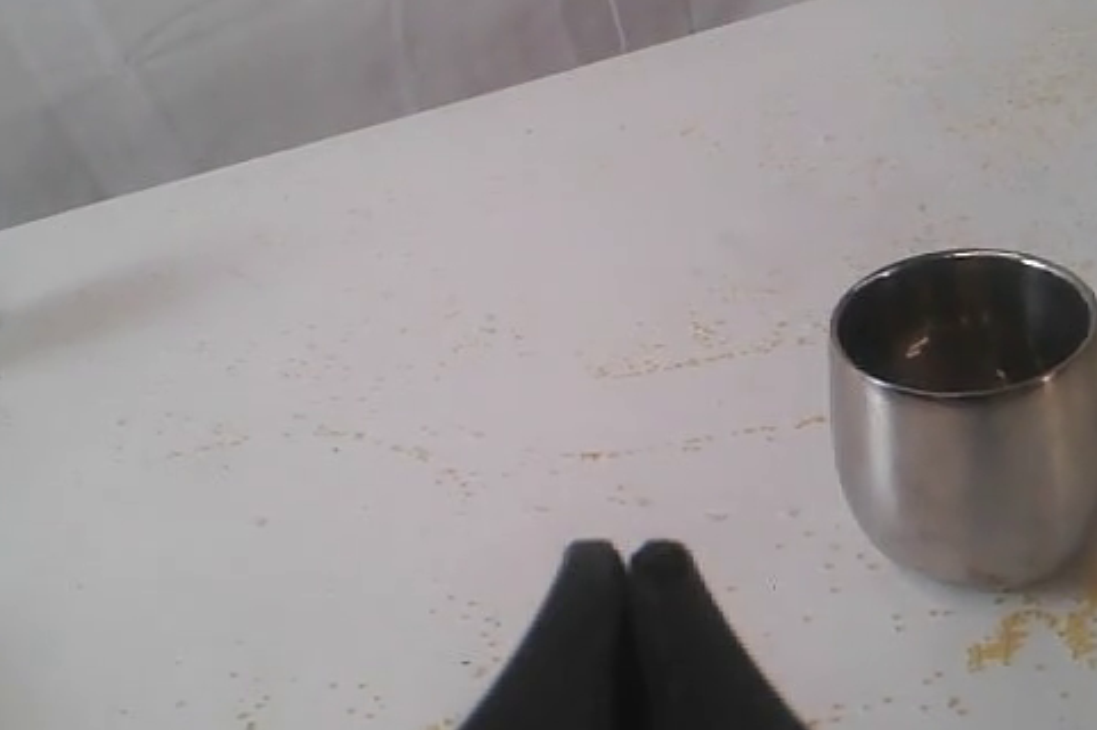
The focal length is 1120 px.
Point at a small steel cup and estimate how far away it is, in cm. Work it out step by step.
Location: (970, 363)
Edge pixels: (972, 252), (972, 585)
Apparent size = 585 - 252 = 333 px
Physical size ≈ 9.1 cm
Distance = focal length * physical size / apparent size = 1120 * 9.1 / 333 = 30.6 cm
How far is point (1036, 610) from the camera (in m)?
0.303
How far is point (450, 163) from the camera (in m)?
0.644
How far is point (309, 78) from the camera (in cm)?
79.0
